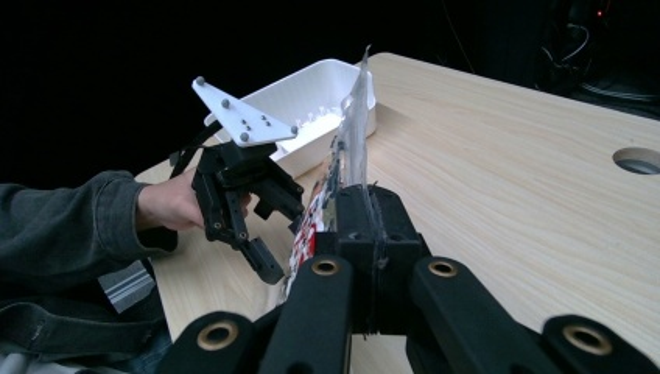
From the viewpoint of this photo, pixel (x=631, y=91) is 1466 millimeters away.
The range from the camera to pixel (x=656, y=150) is 389 millimeters.
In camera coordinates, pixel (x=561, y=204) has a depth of 350 millimeters.
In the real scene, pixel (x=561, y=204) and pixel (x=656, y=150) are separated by 155 millimeters, point to point.
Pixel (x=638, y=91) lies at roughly 1437 millimeters from the camera.
